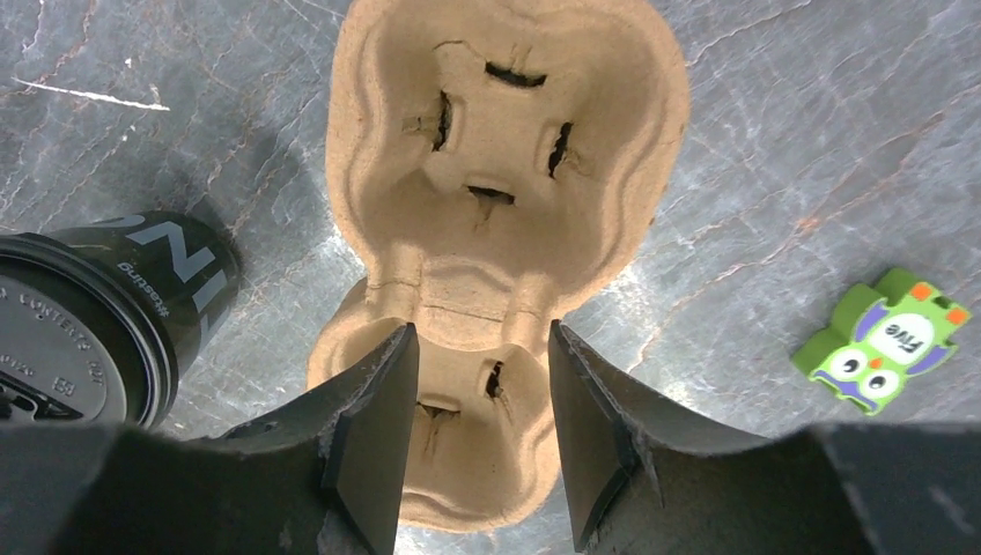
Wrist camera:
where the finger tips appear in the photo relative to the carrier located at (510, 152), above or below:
Below.
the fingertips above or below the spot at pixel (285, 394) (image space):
Above.
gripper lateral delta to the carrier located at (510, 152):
Right: 0.01 m.
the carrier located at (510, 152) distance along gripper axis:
0.08 m.
